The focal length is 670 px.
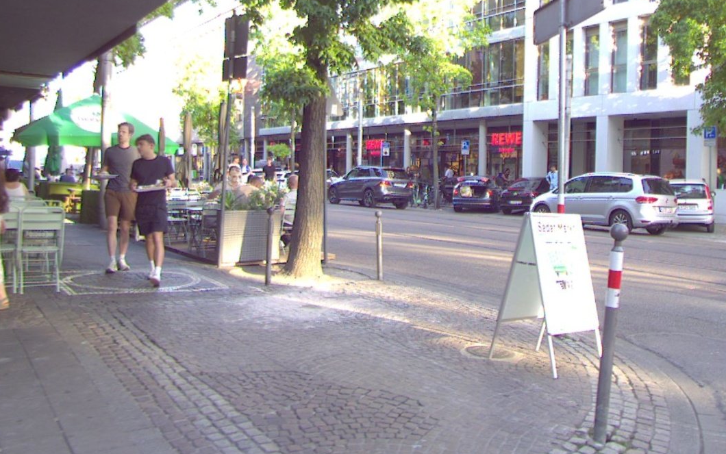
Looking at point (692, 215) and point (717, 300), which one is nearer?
point (717, 300)

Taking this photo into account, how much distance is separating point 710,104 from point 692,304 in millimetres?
13997

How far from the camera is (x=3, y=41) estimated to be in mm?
12654

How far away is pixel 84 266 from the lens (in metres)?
8.77

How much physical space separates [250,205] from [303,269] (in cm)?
159

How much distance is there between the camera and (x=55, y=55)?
1416 cm

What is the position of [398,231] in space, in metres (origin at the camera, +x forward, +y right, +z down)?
(15.92, 0.85, 0.08)

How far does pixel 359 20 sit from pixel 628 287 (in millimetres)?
5001

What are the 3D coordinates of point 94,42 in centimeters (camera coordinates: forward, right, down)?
(1248, -501, -331)

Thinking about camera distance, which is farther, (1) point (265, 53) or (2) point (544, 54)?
(1) point (265, 53)

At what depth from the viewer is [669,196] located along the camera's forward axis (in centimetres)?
1813

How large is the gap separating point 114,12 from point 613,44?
22.5m

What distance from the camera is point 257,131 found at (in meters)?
57.7

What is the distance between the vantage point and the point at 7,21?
35.5 feet

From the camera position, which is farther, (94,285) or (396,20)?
(396,20)

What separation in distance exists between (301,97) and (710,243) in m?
10.0

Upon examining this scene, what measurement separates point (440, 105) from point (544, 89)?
7193 mm

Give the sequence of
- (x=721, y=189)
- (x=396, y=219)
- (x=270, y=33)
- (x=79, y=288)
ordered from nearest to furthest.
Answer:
(x=79, y=288)
(x=396, y=219)
(x=721, y=189)
(x=270, y=33)

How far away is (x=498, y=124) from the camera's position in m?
37.0

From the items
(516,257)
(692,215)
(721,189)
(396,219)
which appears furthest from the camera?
(721,189)

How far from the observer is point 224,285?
7.95 meters

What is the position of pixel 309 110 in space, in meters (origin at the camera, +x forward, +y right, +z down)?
(9.50, -0.75, -1.59)

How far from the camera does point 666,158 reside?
1128 inches
